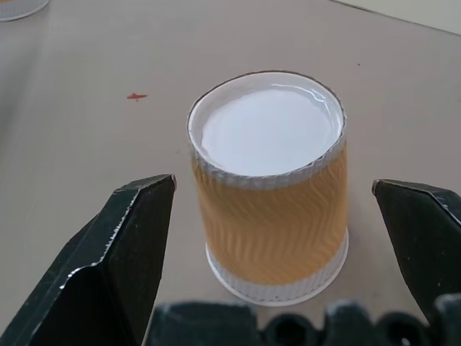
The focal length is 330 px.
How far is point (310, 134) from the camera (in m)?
0.111
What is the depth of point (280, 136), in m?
0.112
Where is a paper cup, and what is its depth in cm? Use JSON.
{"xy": [268, 130], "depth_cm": 11.5}
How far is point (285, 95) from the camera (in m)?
0.127
